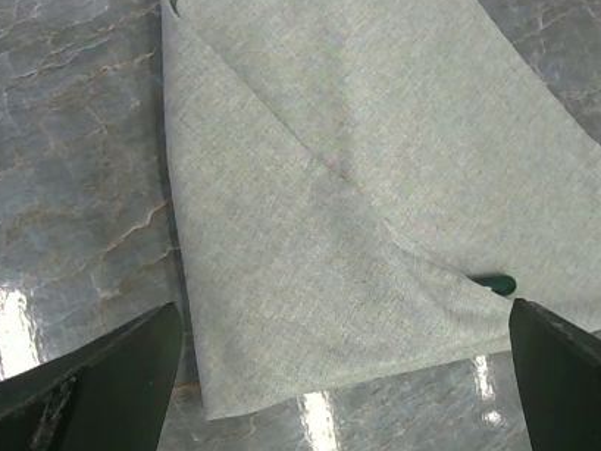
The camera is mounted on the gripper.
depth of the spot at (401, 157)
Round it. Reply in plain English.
The spot at (401, 157) is at a depth of 38 cm.
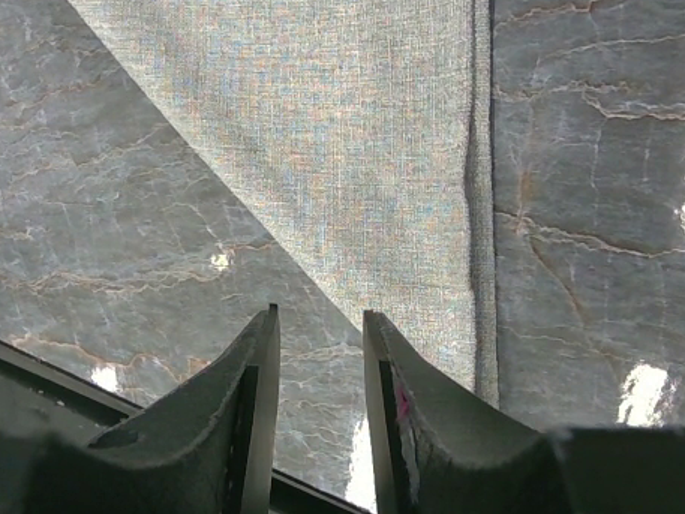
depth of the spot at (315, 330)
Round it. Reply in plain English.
The spot at (315, 330) is at a depth of 24 cm.
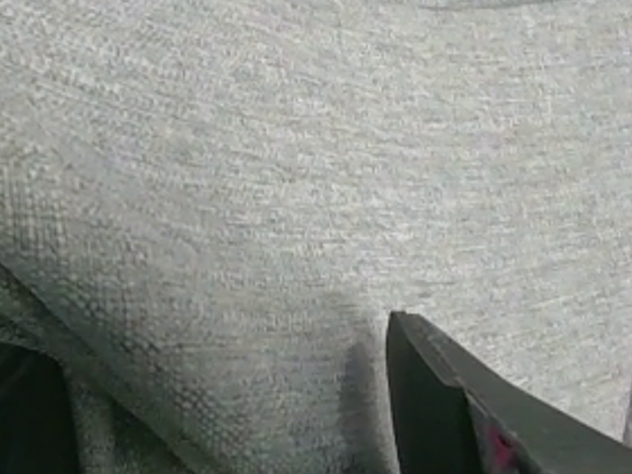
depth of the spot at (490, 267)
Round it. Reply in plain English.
The spot at (490, 267) is at a depth of 20 cm.
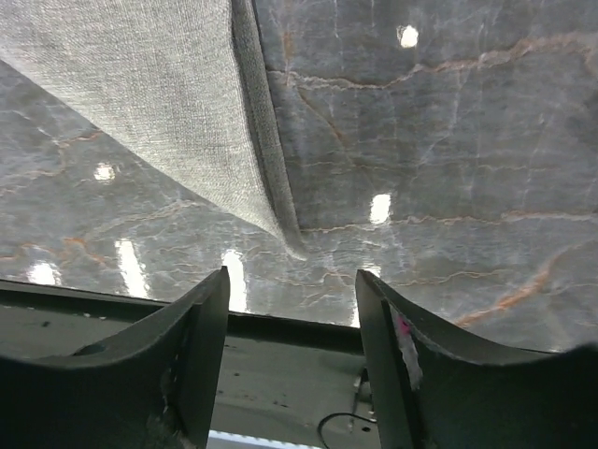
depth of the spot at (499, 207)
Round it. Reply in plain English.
The spot at (499, 207) is at a depth of 16 cm.
